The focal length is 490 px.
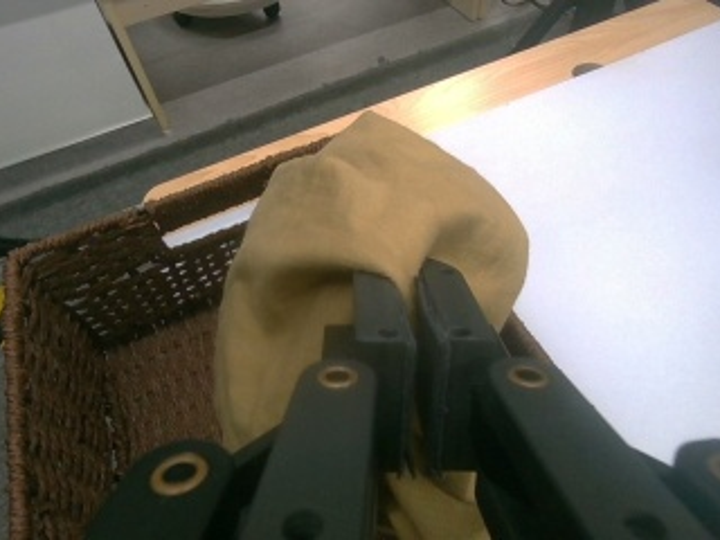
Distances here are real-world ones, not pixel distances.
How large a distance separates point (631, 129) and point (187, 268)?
18.13 inches

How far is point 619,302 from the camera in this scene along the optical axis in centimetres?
39.5

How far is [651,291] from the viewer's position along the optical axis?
1.314 feet

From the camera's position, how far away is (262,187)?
345 mm

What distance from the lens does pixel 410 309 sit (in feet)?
0.323

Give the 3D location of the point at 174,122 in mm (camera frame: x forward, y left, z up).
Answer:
(1490, 573, 454)

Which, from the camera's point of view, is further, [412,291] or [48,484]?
[48,484]

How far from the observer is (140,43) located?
1.755 metres

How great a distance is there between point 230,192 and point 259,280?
23.5 centimetres

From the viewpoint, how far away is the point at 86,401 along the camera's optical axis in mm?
322

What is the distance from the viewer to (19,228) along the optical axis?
1.289 metres

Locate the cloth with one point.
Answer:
(370,203)

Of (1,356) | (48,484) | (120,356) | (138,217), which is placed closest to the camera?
(48,484)

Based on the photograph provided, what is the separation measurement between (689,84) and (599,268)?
0.298 metres

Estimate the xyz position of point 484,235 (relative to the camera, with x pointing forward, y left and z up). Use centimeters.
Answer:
(12.9, -3.3, 0.9)

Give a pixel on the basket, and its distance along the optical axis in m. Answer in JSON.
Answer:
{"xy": [77, 338], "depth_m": 0.343}

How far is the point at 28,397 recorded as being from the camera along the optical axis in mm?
257

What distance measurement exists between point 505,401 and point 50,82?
1.494 metres

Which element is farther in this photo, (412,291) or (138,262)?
(138,262)
